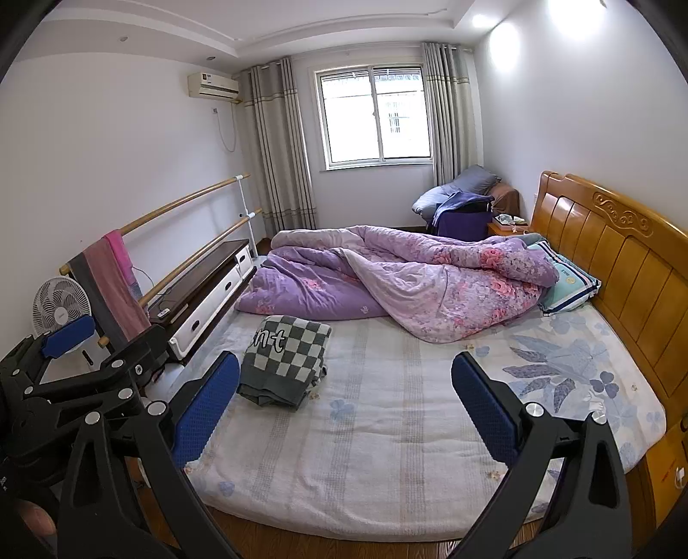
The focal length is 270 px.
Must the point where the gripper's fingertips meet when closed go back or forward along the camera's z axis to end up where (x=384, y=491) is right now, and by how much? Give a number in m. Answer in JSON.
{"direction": "forward", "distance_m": 0.399}

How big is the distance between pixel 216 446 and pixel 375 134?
3519mm

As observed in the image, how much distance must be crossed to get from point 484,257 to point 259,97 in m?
3.262

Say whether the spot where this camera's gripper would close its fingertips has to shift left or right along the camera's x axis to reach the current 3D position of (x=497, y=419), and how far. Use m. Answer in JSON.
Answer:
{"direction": "right", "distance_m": 0.068}

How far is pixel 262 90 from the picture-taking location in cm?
267.4

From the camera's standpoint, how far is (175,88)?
5.498 feet

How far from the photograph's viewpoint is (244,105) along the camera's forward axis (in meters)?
2.808

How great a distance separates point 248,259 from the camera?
2.705 meters

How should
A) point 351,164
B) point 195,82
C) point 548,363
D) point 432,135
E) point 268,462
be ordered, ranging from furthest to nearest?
point 351,164 → point 432,135 → point 195,82 → point 548,363 → point 268,462

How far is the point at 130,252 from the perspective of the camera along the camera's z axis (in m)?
1.534

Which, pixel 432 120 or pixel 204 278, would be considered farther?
pixel 432 120

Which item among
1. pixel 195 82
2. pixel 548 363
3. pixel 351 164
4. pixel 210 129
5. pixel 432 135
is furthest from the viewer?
pixel 351 164

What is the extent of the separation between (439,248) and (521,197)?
1.534 m

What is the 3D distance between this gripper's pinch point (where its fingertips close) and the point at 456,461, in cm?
70.7

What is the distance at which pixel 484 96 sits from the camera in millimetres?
2331

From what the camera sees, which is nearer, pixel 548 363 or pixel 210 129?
pixel 548 363

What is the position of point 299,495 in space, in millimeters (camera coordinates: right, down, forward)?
(-122, 581, 535)

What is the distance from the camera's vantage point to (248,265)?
8.893 ft

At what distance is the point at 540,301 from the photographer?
1.058m

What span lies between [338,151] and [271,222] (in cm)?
133.3

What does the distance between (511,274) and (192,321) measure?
2084mm

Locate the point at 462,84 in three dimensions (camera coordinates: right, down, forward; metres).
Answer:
(1.455, -2.412, 2.385)

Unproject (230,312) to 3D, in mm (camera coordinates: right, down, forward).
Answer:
(-621, 178, 1340)

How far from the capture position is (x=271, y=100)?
2.759 meters

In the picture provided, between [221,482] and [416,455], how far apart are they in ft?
1.903

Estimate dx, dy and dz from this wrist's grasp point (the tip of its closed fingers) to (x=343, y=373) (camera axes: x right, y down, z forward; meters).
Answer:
(-0.005, 0.306, 0.809)

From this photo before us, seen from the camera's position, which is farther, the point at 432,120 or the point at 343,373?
the point at 432,120
